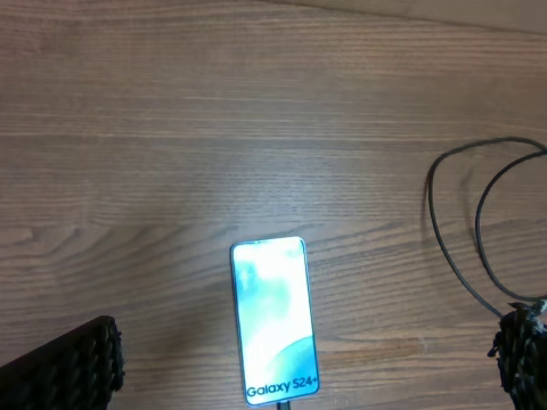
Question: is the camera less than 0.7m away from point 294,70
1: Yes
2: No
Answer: 1

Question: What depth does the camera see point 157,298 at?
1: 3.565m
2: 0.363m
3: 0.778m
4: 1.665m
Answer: 2

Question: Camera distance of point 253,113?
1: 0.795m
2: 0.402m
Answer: 2

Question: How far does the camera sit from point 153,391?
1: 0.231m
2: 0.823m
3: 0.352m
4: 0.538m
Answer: 3

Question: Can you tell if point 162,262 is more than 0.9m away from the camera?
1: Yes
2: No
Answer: 2

